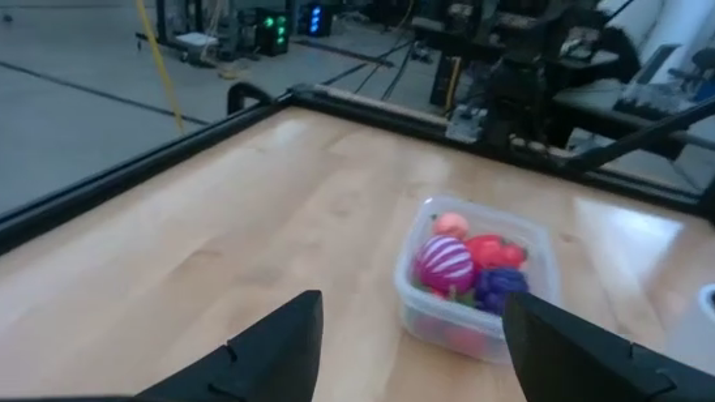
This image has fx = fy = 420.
- Up or down in image to aim the jaws at the container at column 442, row 321: down
- lateral move to align with the white pot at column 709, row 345 (centimeters; positive means left): -22.5
- axial distance tip to the magenta striped ball (centimeters): 21.5
- jaw tips to the produce at column 500, row 281 forward along the gripper's pointing direction (centimeters): 20.7
